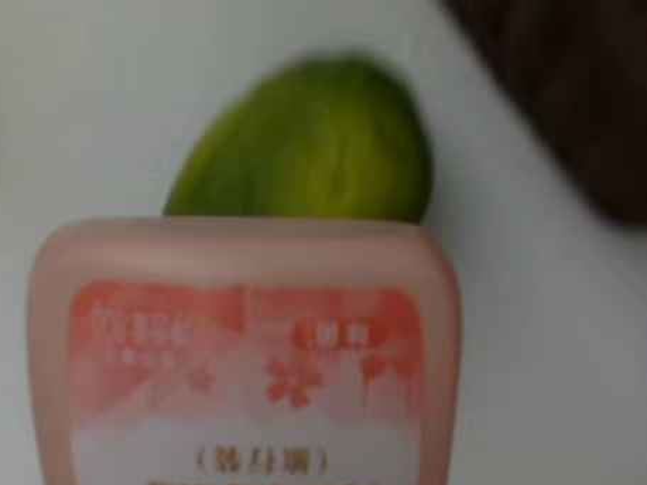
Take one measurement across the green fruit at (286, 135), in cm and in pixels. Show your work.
True span ≈ 6.1 cm
Endpoints: (205, 133), (426, 139)
Span in pixels = √((426 - 205)² + (139 - 133)²) = 221 px
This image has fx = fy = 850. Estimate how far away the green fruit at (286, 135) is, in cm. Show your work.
Depth = focal length × true span / span in pixels = 850 × 6.1 / 221 = 23.5 cm
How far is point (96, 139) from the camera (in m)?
0.282
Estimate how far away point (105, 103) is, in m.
0.282
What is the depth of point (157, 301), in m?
0.087
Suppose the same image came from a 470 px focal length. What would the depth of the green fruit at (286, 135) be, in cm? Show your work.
Depth = focal length × true span / span in pixels = 470 × 6.1 / 221 = 13.0 cm
